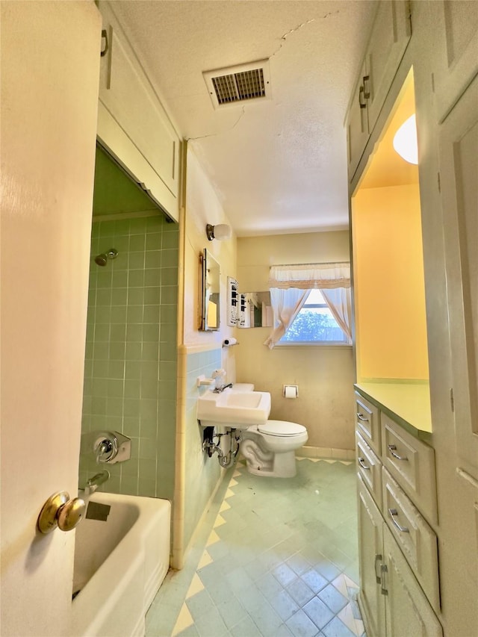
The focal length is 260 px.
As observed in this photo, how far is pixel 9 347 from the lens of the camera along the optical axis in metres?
0.38

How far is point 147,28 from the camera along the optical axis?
0.99 metres

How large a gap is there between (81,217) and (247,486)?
2289 mm

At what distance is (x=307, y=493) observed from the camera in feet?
6.67

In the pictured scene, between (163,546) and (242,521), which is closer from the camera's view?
(163,546)

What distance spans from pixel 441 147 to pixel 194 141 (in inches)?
57.1

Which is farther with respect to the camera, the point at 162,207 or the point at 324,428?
the point at 324,428

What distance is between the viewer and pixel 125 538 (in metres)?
1.08

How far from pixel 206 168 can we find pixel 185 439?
182cm

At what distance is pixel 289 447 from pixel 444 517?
5.81 feet

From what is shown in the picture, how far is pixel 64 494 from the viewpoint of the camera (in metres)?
0.48

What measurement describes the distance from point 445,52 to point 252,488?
8.27ft

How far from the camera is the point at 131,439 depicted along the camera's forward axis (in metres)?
1.50

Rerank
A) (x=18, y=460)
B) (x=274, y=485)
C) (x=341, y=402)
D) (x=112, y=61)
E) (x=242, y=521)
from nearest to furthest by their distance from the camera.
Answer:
(x=18, y=460) → (x=112, y=61) → (x=242, y=521) → (x=274, y=485) → (x=341, y=402)

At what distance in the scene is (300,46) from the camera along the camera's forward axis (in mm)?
1059

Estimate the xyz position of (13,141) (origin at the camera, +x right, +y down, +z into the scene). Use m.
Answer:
(-0.35, -0.27, 0.40)

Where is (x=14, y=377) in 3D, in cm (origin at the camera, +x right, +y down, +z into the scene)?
(-34, 9, 39)

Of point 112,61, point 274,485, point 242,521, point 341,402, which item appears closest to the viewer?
point 112,61

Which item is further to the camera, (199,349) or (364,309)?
(199,349)

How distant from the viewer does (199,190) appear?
182 centimetres

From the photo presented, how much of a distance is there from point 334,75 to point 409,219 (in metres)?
0.75

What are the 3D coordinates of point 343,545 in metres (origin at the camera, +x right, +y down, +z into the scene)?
(0.62, 1.34, 1.52)

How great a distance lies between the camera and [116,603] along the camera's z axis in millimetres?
830
